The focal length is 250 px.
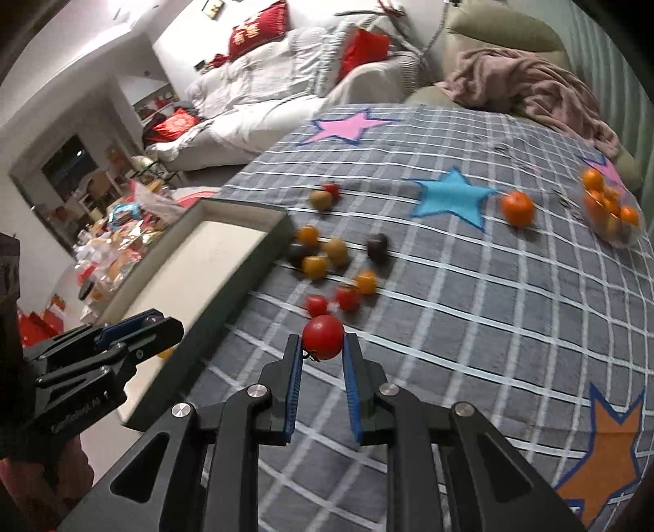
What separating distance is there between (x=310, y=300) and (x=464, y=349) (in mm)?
128

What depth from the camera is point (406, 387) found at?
0.157 metres

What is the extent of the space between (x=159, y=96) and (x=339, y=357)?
5.095 metres

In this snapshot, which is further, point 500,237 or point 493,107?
point 493,107

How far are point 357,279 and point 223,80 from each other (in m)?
2.578

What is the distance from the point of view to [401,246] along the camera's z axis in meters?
0.234

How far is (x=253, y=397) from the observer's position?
7.2cm

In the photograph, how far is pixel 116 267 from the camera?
576 mm

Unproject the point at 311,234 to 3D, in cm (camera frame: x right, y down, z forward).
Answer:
(-1.0, -4.6, 25.6)

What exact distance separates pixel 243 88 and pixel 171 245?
6.770 ft

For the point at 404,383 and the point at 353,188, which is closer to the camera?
the point at 404,383

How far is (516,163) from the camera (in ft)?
0.852

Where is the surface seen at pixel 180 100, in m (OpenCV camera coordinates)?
(-1.831, -2.348, 2.280)

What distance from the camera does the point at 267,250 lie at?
256 mm

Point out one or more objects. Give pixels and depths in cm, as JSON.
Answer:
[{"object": "checked cloth", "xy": [469, 327], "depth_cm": 16.7}, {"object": "red tomato", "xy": [322, 337], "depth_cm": 11.5}]

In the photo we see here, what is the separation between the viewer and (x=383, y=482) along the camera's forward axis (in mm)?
121

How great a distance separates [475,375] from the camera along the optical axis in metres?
0.144

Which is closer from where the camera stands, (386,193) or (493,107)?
(386,193)
